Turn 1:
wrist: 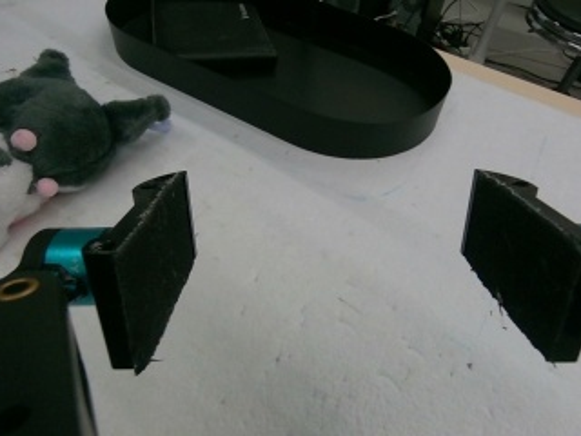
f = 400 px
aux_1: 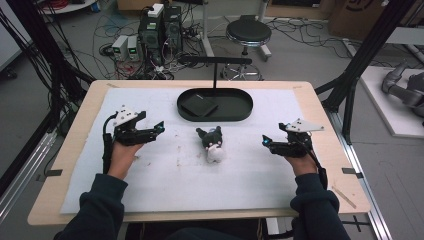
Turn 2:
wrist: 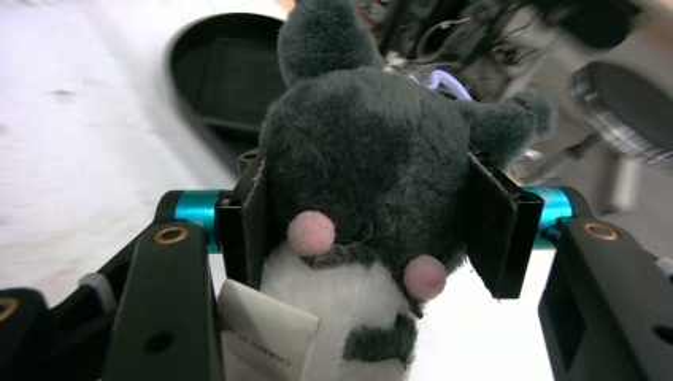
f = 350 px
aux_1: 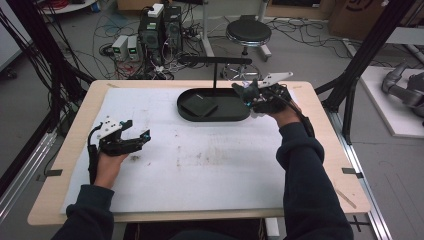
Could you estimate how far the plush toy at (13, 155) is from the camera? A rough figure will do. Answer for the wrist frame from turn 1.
about 19 cm
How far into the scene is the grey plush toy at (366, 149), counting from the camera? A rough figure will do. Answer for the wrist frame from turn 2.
about 9 cm
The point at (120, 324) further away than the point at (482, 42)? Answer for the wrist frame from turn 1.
no
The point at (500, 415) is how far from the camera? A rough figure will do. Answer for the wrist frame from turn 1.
about 16 cm
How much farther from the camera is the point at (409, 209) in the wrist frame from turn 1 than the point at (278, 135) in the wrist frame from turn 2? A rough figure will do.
14 cm
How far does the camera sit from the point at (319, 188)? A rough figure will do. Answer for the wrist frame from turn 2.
about 10 cm
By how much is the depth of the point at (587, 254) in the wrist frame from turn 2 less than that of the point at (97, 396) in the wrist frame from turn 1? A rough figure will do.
9 cm
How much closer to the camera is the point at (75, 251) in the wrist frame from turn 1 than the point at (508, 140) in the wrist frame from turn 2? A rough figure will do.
2 cm
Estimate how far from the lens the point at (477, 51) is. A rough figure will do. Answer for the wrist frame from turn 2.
about 151 cm
